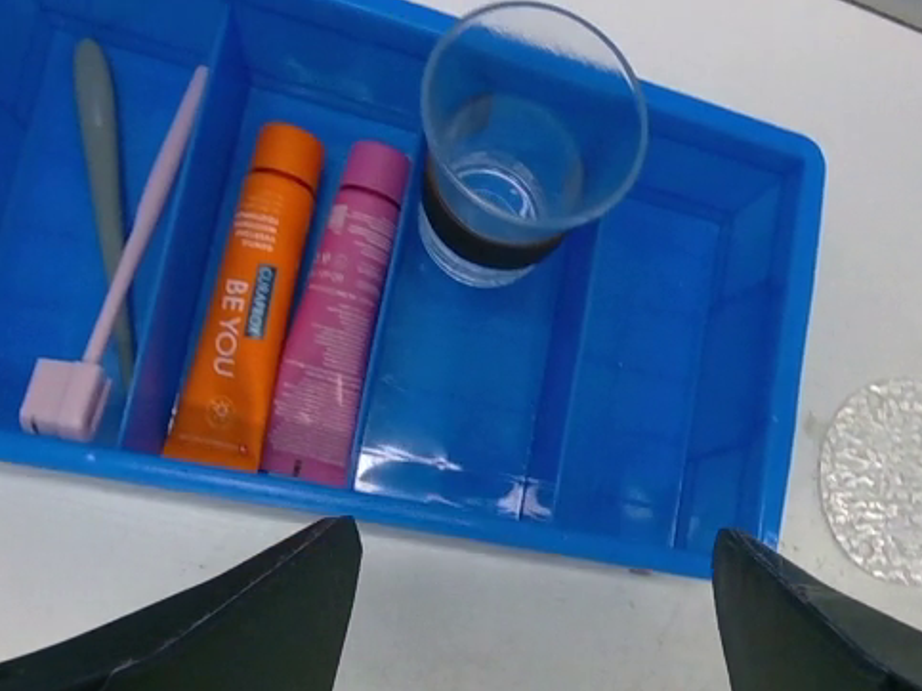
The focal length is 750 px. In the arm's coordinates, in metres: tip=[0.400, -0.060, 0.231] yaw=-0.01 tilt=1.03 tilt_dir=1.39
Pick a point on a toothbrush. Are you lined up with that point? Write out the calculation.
Toothbrush: at (67, 390)
Going straight down, the gripper lands at: (424, 544)
Gap right in the image ≈ -0.134 m
Gap up in the image ≈ 0.052 m
Image right, in the arm's axes = (cos(yaw), sin(yaw)) = (cos(-0.01), sin(-0.01)) = (1.000, -0.010)
Image up, in the arm's axes = (-sin(yaw), cos(yaw)) = (0.010, 1.000)
Move = gap right × image right + gap up × image up = -0.134 × (1.000, -0.010) + 0.052 × (0.010, 1.000) = (-0.133, 0.053) m
New position = tip + move = (0.400, -0.060) + (-0.133, 0.053) = (0.267, -0.007) m
Length of the move = √((-0.133)² + 0.053²) = 0.143 m
Lined up (within 0.02 m)? 0.143 ≥ 0.02, so no
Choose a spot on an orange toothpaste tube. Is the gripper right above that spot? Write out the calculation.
Orange toothpaste tube: at (224, 407)
Going straight down, the gripper lands at: (424, 544)
Gap right in the image ≈ -0.088 m
Gap up in the image ≈ 0.055 m
Image right, in the arm's axes = (cos(yaw), sin(yaw)) = (cos(-0.01), sin(-0.01)) = (1.000, -0.010)
Image up, in the arm's axes = (-sin(yaw), cos(yaw)) = (0.010, 1.000)
Move = gap right × image right + gap up × image up = -0.088 × (1.000, -0.010) + 0.055 × (0.010, 1.000) = (-0.087, 0.056) m
New position = tip + move = (0.400, -0.060) + (-0.087, 0.056) = (0.313, -0.004) m
Length of the move = √((-0.087)² + 0.056²) = 0.103 m
Lined up (within 0.02 m)? 0.103 ≥ 0.02, so no
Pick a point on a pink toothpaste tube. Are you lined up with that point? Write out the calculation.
Pink toothpaste tube: at (321, 375)
Going straight down, the gripper lands at: (424, 544)
Gap right in the image ≈ -0.050 m
Gap up in the image ≈ 0.072 m
Image right, in the arm's axes = (cos(yaw), sin(yaw)) = (cos(-0.01), sin(-0.01)) = (1.000, -0.010)
Image up, in the arm's axes = (-sin(yaw), cos(yaw)) = (0.010, 1.000)
Move = gap right × image right + gap up × image up = -0.050 × (1.000, -0.010) + 0.072 × (0.010, 1.000) = (-0.049, 0.072) m
New position = tip + move = (0.400, -0.060) + (-0.049, 0.072) = (0.351, 0.012) m
Length of the move = √((-0.049)² + 0.072²) = 0.087 m
Lined up (within 0.02 m)? 0.087 ≥ 0.02, so no
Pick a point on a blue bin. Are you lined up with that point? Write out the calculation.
Blue bin: at (592, 409)
Going straight down, the gripper lands at: (424, 544)
Gap right in the image ≈ 0.081 m
Gap up in the image ≈ 0.069 m
Image right, in the arm's axes = (cos(yaw), sin(yaw)) = (cos(-0.01), sin(-0.01)) = (1.000, -0.010)
Image up, in the arm's axes = (-sin(yaw), cos(yaw)) = (0.010, 1.000)
Move = gap right × image right + gap up × image up = 0.081 × (1.000, -0.010) + 0.069 × (0.010, 1.000) = (0.082, 0.068) m
New position = tip + move = (0.400, -0.060) + (0.082, 0.068) = (0.482, 0.008) m
Length of the move = √(0.082² + 0.068²) = 0.107 m
Lined up (within 0.02 m)? 0.107 ≥ 0.02, so no
